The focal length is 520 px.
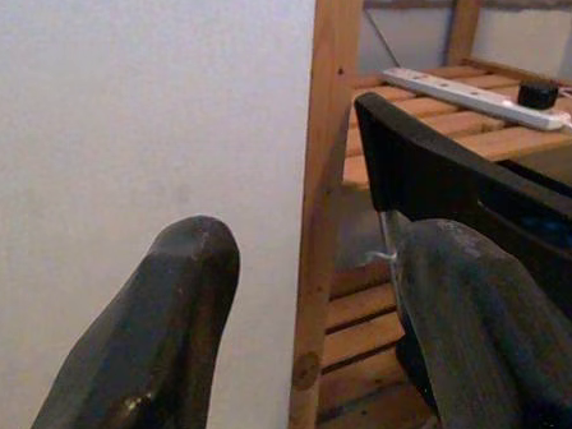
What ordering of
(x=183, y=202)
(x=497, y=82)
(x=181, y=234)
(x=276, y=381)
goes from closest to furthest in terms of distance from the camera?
(x=181, y=234), (x=183, y=202), (x=276, y=381), (x=497, y=82)

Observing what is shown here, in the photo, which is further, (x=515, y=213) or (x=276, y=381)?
(x=276, y=381)

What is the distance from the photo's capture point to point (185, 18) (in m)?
0.341

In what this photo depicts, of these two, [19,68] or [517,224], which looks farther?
[517,224]

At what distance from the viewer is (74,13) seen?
31.0 centimetres

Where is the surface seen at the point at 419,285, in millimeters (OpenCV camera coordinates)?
(23, 12, 92)

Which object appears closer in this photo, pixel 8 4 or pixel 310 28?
pixel 8 4

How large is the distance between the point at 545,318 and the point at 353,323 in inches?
39.13

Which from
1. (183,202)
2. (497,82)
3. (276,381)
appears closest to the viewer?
(183,202)

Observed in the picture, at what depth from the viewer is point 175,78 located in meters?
0.357

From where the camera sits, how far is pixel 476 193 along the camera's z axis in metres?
0.386

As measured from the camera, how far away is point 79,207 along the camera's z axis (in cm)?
36.8

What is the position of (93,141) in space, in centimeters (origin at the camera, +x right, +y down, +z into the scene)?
(-13.0, -5.0, 35.1)

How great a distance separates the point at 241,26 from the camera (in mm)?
361

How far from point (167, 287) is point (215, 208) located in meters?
0.351

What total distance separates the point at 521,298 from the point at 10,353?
1.362 ft

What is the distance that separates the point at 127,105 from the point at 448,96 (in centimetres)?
66.3

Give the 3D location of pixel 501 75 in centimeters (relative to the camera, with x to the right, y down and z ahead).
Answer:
(44.4, -28.6, 107.2)

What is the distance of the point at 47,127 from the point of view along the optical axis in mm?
333

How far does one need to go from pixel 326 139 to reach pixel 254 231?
0.127 m

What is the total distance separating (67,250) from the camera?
0.379 meters

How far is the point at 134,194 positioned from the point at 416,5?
90.3cm

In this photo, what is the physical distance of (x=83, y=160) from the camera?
0.354 metres
